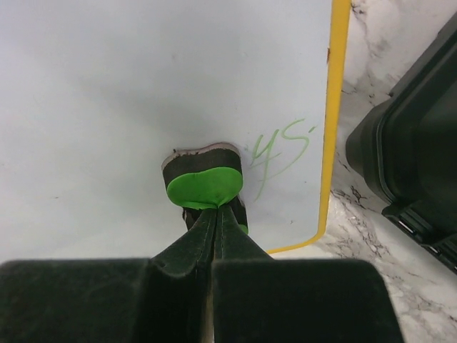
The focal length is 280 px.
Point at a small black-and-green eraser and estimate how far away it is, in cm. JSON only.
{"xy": [203, 178], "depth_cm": 13.5}
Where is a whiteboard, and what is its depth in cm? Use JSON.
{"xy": [111, 85], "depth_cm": 11.2}
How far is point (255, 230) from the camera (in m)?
0.21
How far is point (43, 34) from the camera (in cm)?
9.3
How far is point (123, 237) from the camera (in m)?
0.19
